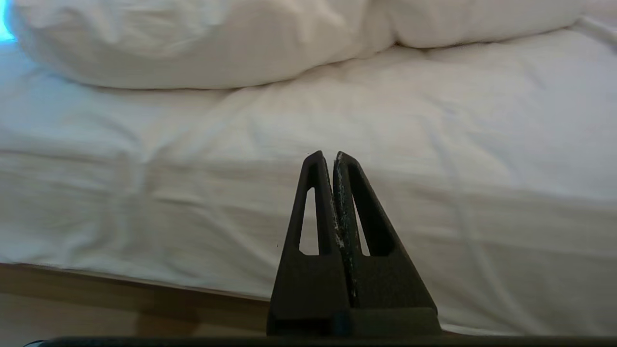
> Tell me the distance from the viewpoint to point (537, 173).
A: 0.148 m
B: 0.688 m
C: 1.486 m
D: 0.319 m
D
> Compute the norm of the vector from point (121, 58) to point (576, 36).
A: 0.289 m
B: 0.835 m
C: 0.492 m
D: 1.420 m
B
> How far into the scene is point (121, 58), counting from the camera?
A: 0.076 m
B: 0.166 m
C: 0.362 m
C
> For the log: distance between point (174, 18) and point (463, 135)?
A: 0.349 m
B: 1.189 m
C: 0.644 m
A
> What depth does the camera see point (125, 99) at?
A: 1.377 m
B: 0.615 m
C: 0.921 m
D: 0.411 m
D
